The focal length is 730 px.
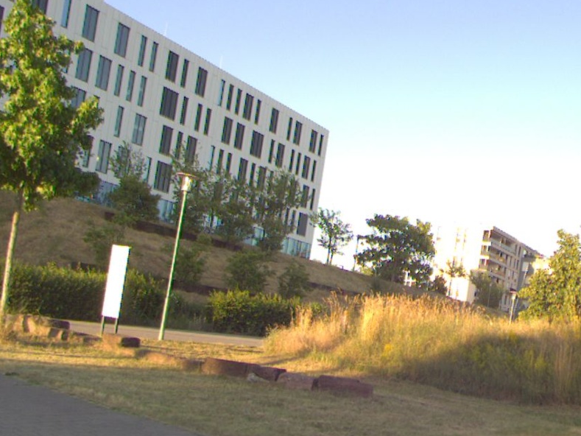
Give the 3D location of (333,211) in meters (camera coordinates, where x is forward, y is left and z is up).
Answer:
(72.28, -4.35, 0.59)

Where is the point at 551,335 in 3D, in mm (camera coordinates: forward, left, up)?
(18935, -7140, -3056)

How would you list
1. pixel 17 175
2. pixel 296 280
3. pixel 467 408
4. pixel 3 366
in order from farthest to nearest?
pixel 296 280 → pixel 17 175 → pixel 467 408 → pixel 3 366

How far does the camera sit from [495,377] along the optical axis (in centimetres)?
1551

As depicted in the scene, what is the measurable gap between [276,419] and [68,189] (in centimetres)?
688

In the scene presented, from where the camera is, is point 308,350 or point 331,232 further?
point 331,232

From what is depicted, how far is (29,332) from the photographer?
1521cm

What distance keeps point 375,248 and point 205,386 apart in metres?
69.6

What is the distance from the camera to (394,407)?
36.9ft

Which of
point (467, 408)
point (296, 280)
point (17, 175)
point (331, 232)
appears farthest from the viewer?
point (331, 232)

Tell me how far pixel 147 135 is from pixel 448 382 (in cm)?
6292

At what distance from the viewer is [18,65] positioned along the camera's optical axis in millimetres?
13971

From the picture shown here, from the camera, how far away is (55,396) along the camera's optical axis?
329 inches

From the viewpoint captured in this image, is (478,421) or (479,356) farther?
(479,356)

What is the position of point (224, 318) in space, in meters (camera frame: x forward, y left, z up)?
(27.90, 2.38, -3.63)

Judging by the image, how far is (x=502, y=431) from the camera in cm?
878

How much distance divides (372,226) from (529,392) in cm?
5164

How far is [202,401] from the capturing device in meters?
9.17

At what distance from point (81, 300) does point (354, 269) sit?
5463 centimetres

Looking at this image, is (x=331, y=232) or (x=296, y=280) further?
(x=331, y=232)

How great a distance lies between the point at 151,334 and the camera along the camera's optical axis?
21.5m

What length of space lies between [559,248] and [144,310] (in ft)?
60.3

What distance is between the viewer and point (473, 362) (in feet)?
53.4
